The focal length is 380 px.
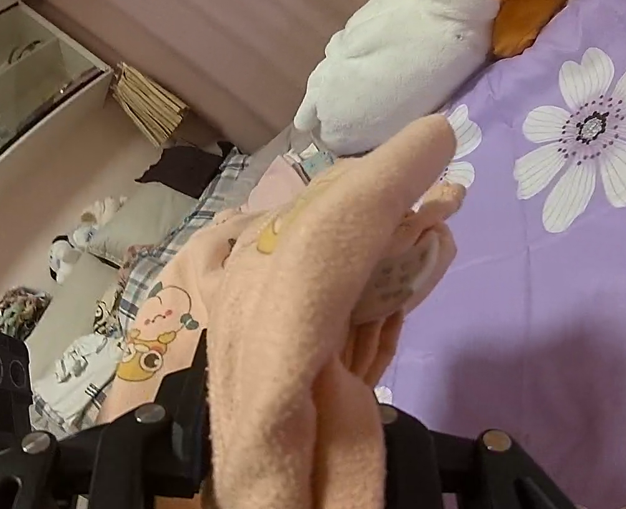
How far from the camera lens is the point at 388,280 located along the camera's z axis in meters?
0.097

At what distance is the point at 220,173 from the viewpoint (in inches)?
60.07

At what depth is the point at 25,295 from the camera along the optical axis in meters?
1.139

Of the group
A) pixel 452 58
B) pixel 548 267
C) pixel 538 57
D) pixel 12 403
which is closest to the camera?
pixel 12 403

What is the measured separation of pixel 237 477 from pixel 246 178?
129.1 cm

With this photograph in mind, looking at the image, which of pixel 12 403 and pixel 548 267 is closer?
pixel 12 403

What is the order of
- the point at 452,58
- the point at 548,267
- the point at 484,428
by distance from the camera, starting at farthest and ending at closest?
the point at 452,58
the point at 548,267
the point at 484,428

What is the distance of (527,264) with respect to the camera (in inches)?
12.82

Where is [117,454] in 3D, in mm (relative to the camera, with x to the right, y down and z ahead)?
(-38, 41, 62)

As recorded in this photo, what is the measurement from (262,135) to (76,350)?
4.084ft

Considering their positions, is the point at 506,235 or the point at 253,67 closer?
the point at 506,235

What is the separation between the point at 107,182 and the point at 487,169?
1654 mm

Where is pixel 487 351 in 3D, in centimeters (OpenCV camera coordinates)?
(15.4, 8.4, 30.4)

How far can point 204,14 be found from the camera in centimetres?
131.8

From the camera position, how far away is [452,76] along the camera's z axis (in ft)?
1.662

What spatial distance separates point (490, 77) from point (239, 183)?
3.214ft

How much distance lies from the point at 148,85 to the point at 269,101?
55.1 cm

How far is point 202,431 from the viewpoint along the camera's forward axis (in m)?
0.075

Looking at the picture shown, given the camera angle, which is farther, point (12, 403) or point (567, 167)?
point (567, 167)

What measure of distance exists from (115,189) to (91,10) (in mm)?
961

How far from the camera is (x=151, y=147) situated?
5.809ft

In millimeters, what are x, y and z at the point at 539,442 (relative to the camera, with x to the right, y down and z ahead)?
(161, 128, 207)

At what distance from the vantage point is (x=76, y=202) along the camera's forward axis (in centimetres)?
148.7
